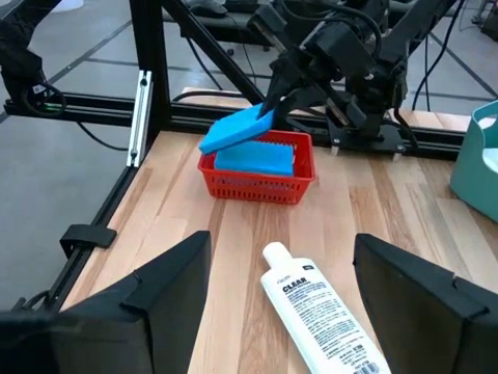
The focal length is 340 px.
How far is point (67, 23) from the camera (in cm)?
367.8
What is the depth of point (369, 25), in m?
0.393
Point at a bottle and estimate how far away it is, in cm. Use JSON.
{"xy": [335, 344], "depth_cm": 29.6}
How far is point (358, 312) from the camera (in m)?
0.360
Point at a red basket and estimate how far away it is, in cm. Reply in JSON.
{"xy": [231, 185], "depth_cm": 45.6}
